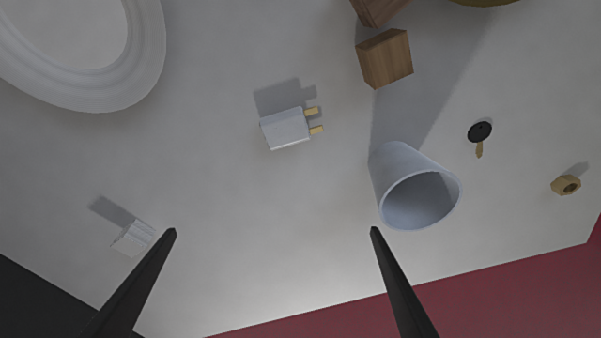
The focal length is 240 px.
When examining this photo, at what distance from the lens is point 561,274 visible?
1823 millimetres

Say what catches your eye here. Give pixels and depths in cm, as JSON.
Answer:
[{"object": "charger", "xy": [288, 127], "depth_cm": 24.9}, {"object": "plate", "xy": [83, 51], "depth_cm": 21.4}, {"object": "block", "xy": [385, 57], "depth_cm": 20.2}, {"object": "nut", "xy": [565, 184], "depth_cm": 32.3}, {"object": "key", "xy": [479, 135], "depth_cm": 28.6}, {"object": "cup", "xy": [414, 192], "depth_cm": 28.5}]

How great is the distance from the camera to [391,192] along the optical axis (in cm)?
29.5

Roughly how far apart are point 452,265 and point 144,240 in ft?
1.649

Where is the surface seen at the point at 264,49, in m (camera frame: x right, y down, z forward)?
(-0.034, -0.112, 0.225)

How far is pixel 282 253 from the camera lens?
0.387 metres

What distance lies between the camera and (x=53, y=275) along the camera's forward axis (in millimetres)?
385

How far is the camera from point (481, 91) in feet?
0.851

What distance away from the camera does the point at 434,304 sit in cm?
196.3

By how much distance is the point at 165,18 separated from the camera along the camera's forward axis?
0.680ft

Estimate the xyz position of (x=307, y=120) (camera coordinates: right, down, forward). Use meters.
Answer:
(0.008, -0.054, 0.266)

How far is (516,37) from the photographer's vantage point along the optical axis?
232 mm

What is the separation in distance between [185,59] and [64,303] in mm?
472

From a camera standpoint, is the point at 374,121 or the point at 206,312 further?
the point at 206,312

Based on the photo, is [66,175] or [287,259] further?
[287,259]

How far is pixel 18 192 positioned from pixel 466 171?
1.866 feet

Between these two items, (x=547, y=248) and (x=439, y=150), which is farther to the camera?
(x=547, y=248)

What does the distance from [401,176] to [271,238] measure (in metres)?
0.224
